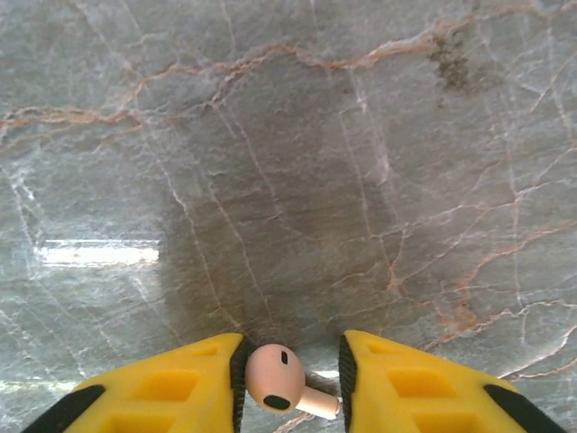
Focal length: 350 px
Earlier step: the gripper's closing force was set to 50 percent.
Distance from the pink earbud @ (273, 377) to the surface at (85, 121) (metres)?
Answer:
0.07 m.
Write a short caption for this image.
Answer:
Gripper with an earbud over veined stone
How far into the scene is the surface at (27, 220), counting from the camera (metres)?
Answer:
0.08 m.
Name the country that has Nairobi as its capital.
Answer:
Nairobi is the capital of Kenya.
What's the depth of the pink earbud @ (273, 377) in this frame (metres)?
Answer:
0.08 m.
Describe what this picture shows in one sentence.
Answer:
A yellow gripper with dark fingertips has a pink wireless earbud between its jaws, above a grey marbled surface with white and rusty veins.
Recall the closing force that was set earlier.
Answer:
50 percent
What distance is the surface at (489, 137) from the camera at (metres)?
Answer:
0.08 m.
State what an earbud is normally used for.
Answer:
Listening to audio
